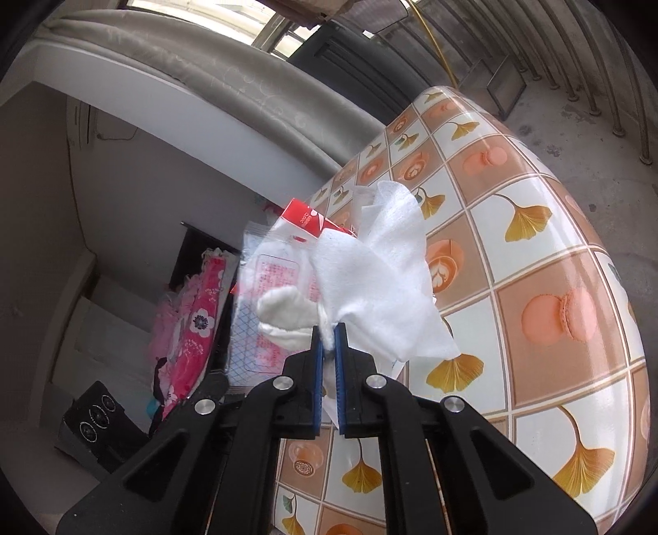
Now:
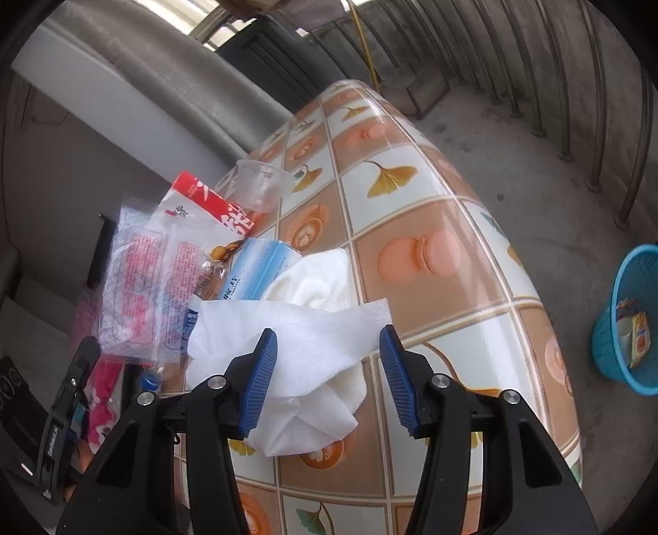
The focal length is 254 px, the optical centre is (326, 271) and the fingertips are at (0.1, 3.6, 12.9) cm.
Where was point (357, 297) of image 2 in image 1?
[501, 356]
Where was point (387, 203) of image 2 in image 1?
[527, 250]
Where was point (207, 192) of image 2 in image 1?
[322, 221]
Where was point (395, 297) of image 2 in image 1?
[538, 360]
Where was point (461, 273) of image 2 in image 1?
[596, 338]
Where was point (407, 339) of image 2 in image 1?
[547, 401]
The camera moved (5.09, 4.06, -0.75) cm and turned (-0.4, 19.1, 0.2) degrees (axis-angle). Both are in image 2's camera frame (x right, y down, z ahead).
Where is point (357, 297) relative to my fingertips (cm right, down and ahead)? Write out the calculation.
Same point in image 1: (501, 356)
Lens distortion: too large to triangulate
Depth by eye ≈ 18.8 cm
Right of the camera = (x - centre x) * depth / focal length = (357 - 326) * 18.8 / 254 = 2.3 cm
Down from the camera = (y - centre y) * depth / focal length = (297 - 271) * 18.8 / 254 = 1.9 cm
From the fingertips = (right, down, depth) - fingertips = (2.3, 1.9, 18.8) - (0.1, 3.6, 12.9) = (2.2, -1.7, 5.9) cm
Would closing now pinch that exact spot? no
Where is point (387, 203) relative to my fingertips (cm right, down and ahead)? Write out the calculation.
Same point in image 1: (527, 250)
Lens distortion: significant, but it mostly cancels in the depth
Without the rotation = (527, 250) rotated by (0.4, -19.1, -0.2) degrees = (415, 251)
Parallax in y = 251 - 203 = 48 px
Pixels from centre = 251 - 271 = -20 px
Depth = (focal length * move down - pixels from centre * move ahead) / parallax = (254 * 4.06 - (-20) * (-0.75)) / 48 = (1031.24 - 15) / 48 = 1016.24 / 48 = 21.2 cm
Right of the camera ≈ 5.3 cm
Down from the camera ≈ -5.9 cm
From the fingertips = (right, down, depth) - fingertips = (5.3, -5.9, 21.2) - (0.1, 3.6, 12.9) = (5.2, -9.5, 8.3) cm
Would closing now pinch that exact spot? no
